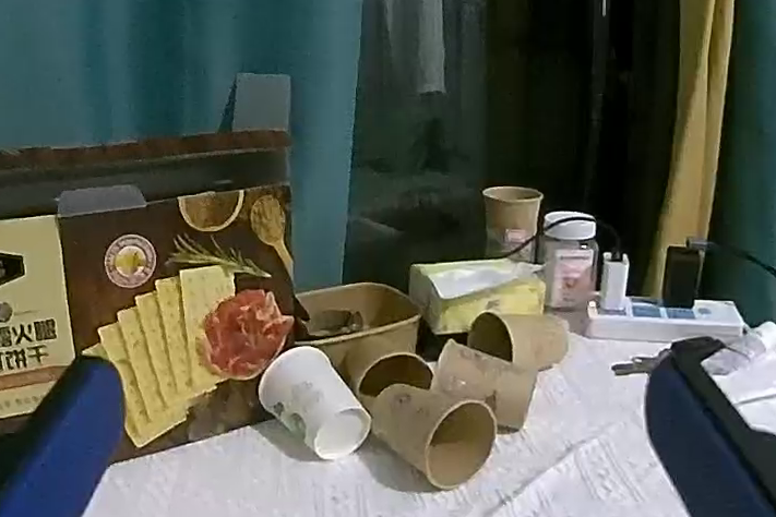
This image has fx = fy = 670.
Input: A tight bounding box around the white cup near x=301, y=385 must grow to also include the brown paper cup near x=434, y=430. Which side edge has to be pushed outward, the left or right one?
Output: Right
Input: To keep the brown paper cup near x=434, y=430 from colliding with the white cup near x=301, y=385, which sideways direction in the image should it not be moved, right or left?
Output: Left
